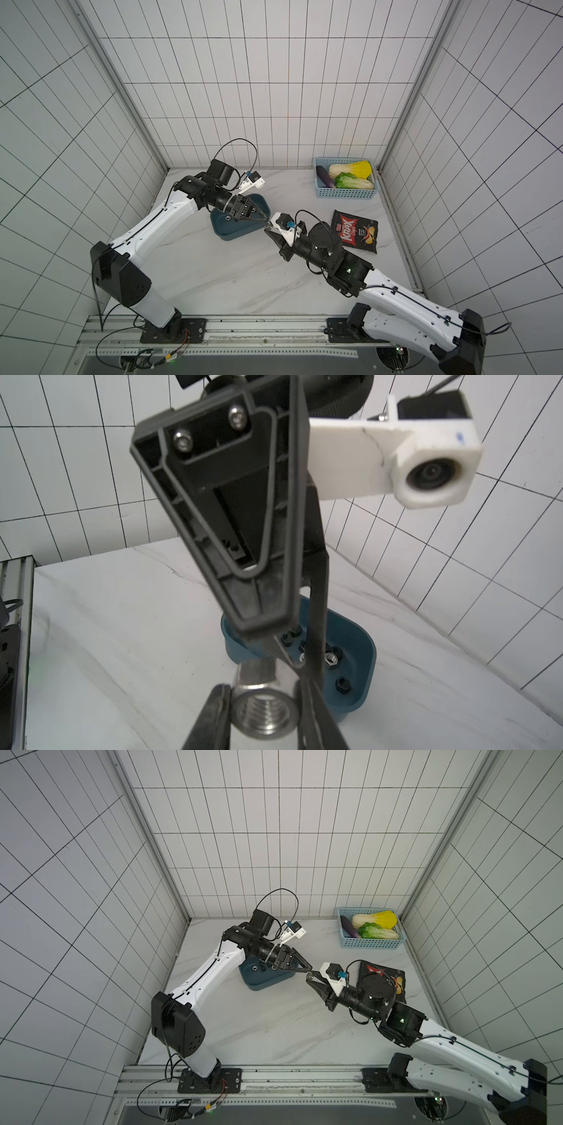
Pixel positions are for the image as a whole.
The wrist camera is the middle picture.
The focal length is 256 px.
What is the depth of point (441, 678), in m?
0.47
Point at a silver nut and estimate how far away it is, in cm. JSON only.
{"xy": [266, 711], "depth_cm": 9.1}
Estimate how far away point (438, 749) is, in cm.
37.3
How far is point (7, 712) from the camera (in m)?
0.34
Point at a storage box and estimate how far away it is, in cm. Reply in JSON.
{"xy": [357, 650], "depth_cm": 46.9}
